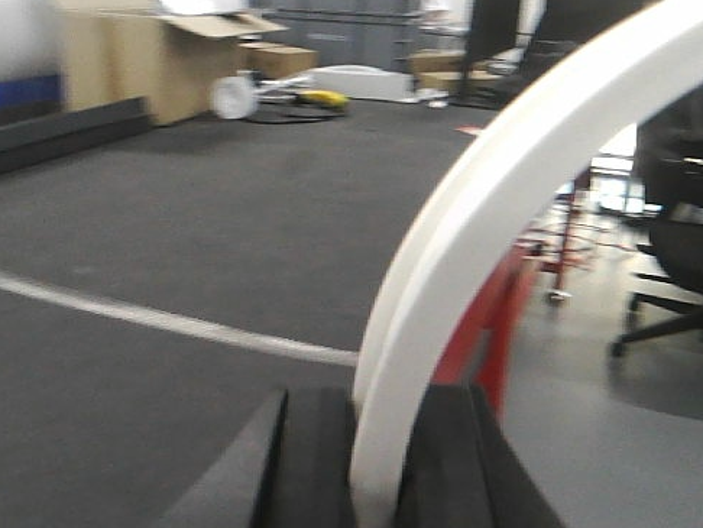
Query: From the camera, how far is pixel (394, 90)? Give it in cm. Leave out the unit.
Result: 214.3
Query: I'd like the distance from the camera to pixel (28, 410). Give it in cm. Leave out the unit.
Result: 65.8
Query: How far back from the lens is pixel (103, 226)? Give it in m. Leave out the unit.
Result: 1.090
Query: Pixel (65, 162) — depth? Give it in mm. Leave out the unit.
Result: 1423
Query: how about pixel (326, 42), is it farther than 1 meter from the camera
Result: Yes.
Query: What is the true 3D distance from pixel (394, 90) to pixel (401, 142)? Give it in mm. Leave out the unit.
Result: 593
